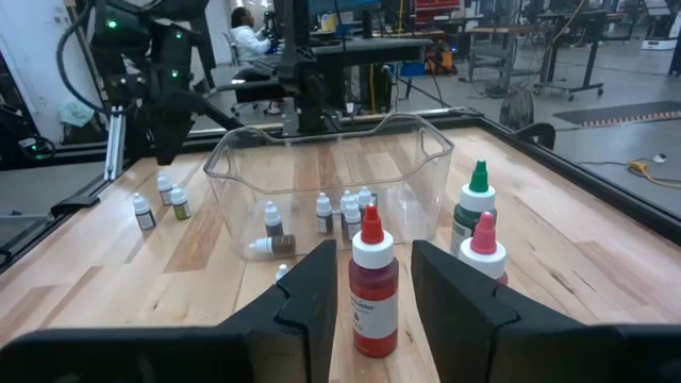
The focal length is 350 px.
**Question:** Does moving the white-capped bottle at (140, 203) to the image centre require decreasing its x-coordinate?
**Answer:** no

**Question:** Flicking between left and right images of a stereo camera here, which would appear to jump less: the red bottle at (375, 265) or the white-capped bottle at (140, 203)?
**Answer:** the white-capped bottle

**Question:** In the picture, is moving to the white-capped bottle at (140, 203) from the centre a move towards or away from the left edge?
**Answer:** towards

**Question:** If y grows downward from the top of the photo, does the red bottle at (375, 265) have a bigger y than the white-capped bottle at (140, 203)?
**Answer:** yes

